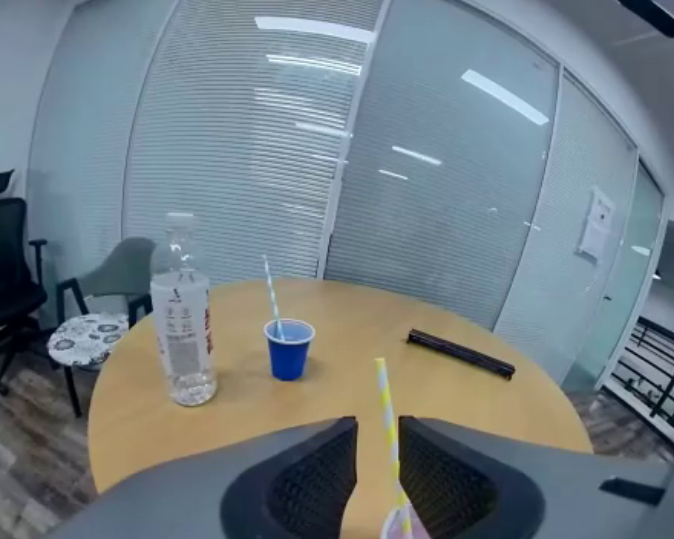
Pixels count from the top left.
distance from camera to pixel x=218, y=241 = 1.079m
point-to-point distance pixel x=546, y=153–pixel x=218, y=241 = 1.811m
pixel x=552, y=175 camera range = 0.990m
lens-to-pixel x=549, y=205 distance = 1.031m
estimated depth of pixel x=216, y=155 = 0.995m
